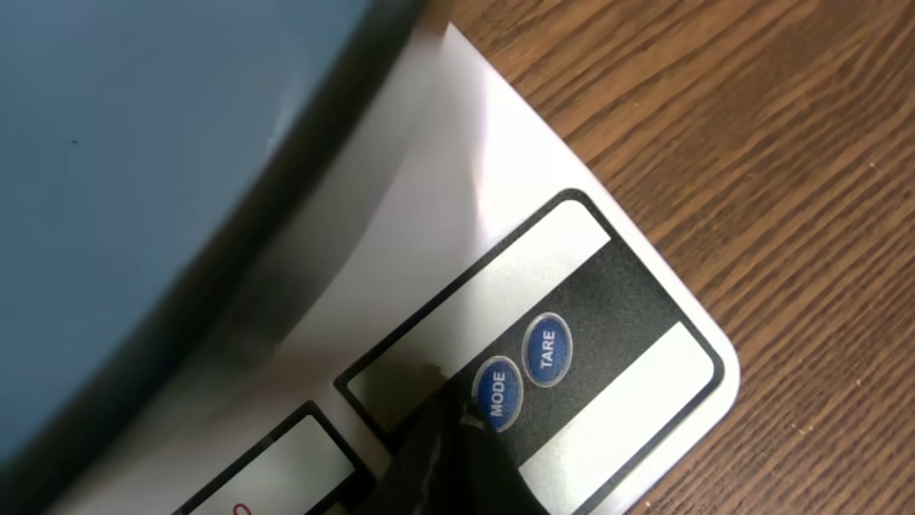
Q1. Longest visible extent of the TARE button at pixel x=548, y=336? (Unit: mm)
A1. 16 millimetres

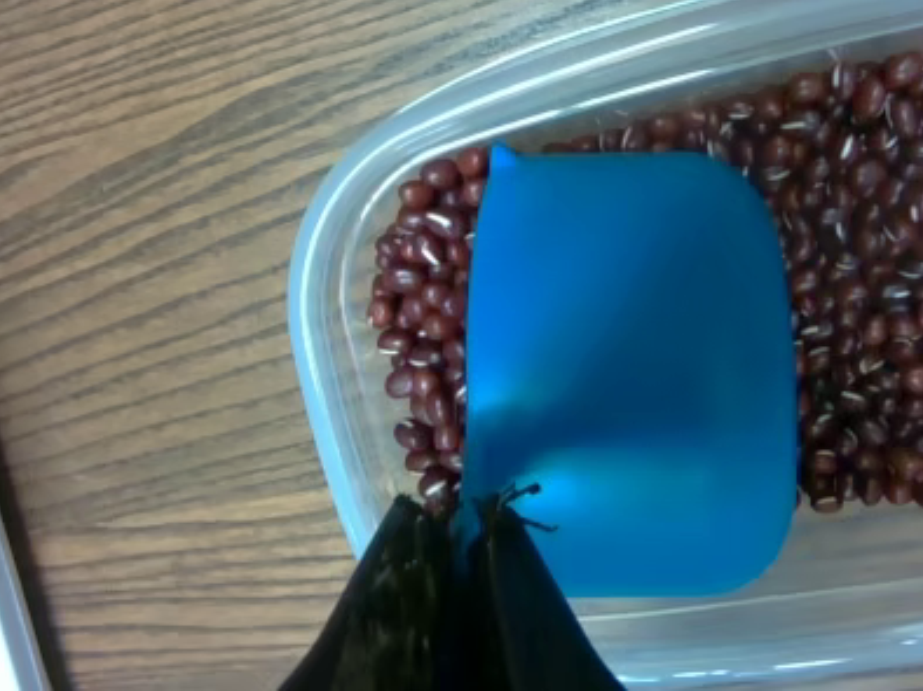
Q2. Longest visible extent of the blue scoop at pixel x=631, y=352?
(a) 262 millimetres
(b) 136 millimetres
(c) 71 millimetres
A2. c

